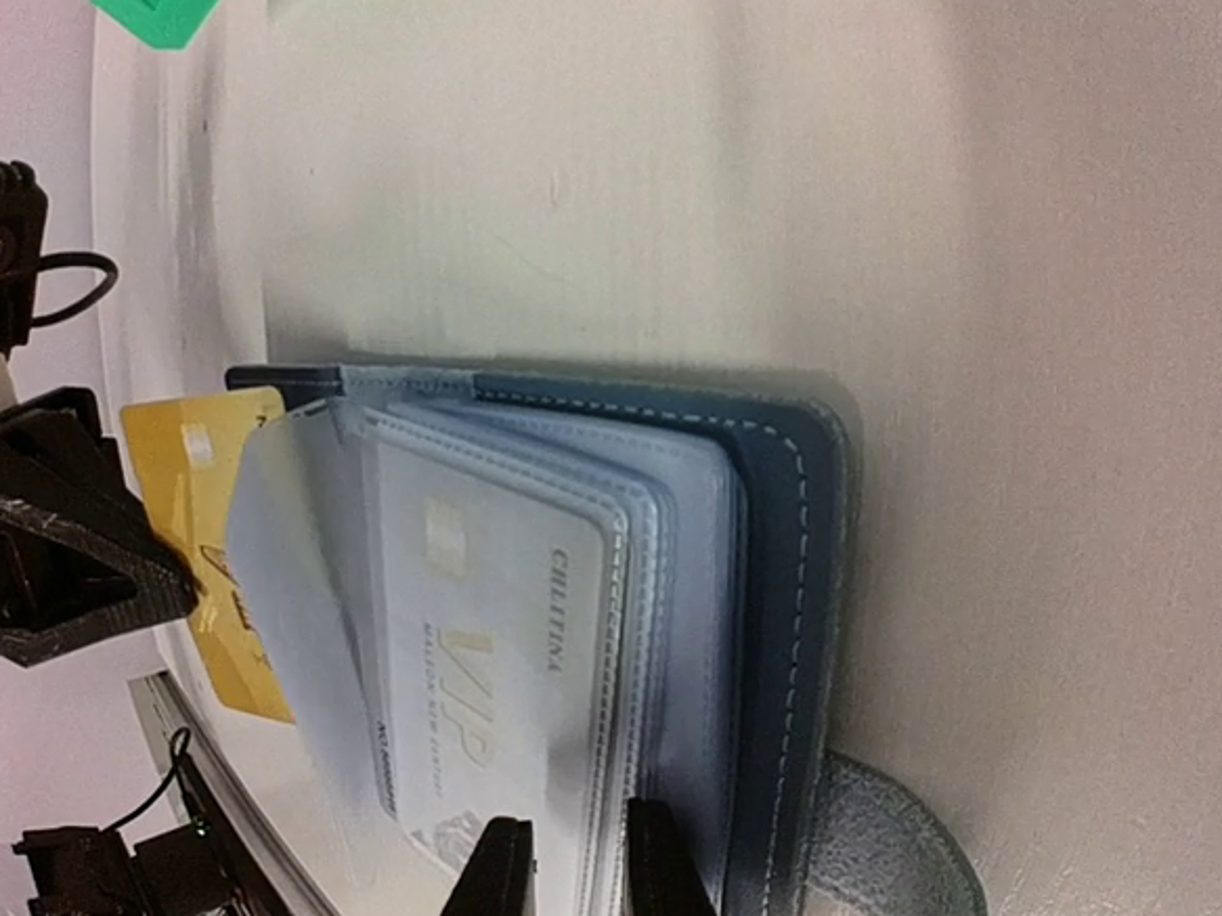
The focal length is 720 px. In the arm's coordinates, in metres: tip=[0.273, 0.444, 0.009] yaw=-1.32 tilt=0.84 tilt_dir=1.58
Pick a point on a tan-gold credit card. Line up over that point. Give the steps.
Tan-gold credit card: at (187, 441)
Where the gripper would land: (579, 834)
Gap right in the image ≈ -0.101 m
Gap up in the image ≈ 0.045 m
Image right, in the arm's axes = (cos(yaw), sin(yaw)) = (cos(-1.32), sin(-1.32)) = (0.248, -0.969)
Image up, in the arm's axes = (-sin(yaw), cos(yaw)) = (0.969, 0.248)
Move = gap right × image right + gap up × image up = -0.101 × (0.248, -0.969) + 0.045 × (0.969, 0.248) = (0.019, 0.109) m
Goal = tip + move = (0.273, 0.444) + (0.019, 0.109) = (0.292, 0.553) m
Distance to move = √(0.019² + 0.109²) = 0.111 m
Lined up before the move (within 0.02 m)? 0.111 ≥ 0.02, so no
